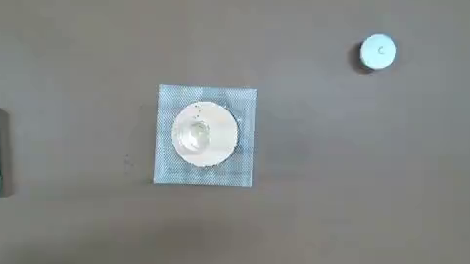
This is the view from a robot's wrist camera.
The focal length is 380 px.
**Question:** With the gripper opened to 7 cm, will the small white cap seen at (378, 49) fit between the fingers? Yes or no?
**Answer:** yes

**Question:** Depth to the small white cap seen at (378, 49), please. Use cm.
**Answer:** 56.2 cm or so.

